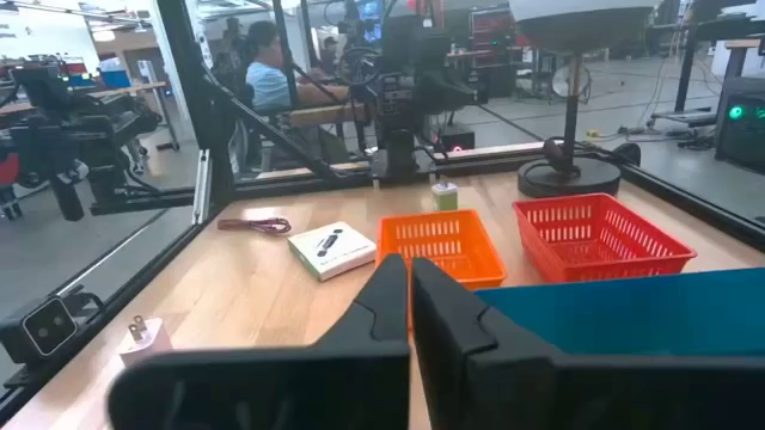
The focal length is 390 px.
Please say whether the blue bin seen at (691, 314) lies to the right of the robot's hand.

yes

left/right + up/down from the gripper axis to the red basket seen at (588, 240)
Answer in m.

0.237 metres right and 0.138 metres down

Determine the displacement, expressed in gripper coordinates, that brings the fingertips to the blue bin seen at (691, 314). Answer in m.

0.218 metres right, 0.115 metres down and 0.146 metres forward

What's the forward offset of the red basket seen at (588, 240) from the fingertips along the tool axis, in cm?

32.9 centimetres

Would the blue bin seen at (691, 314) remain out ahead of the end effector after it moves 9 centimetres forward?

yes

